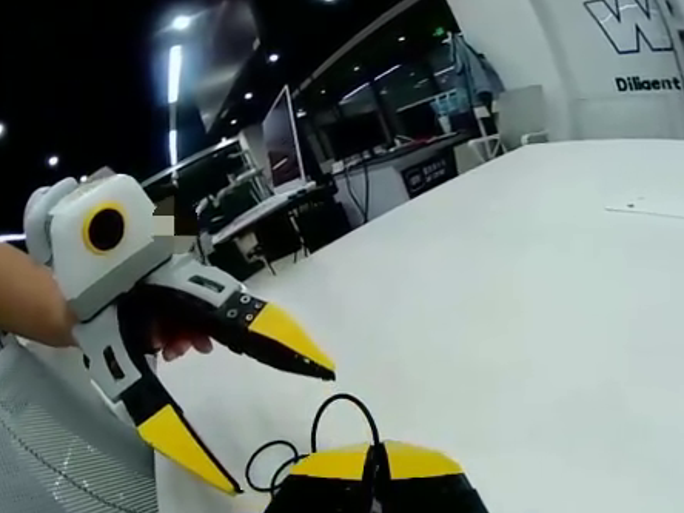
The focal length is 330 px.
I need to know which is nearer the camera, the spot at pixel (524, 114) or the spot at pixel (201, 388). The spot at pixel (201, 388).
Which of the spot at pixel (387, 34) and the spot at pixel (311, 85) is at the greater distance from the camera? The spot at pixel (311, 85).
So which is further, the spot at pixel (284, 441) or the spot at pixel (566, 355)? The spot at pixel (284, 441).
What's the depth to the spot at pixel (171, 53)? Roughly 211 centimeters.
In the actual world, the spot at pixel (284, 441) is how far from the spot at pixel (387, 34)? Roughly 432 centimeters.
